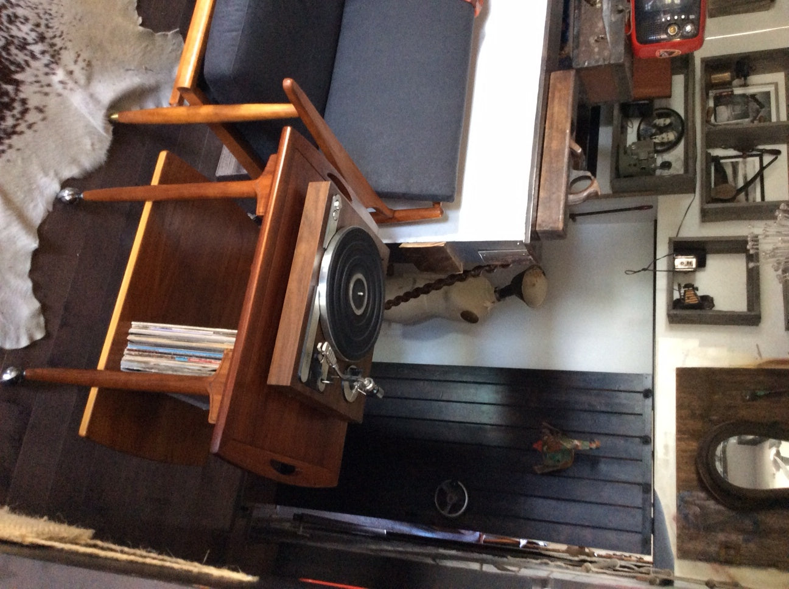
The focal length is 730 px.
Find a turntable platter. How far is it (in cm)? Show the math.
Position in the image: (351, 292)
Endpoints: (351, 226), (351, 360)
Apparent size = 360 - 226 = 134 px
Actual size ~ 27.4 cm
Depth = focal length * actual size / apparent size = 730 * 27.4 / 134 = 149.3 cm
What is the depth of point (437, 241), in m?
1.895
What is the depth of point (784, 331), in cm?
206.8
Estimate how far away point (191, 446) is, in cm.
178.8
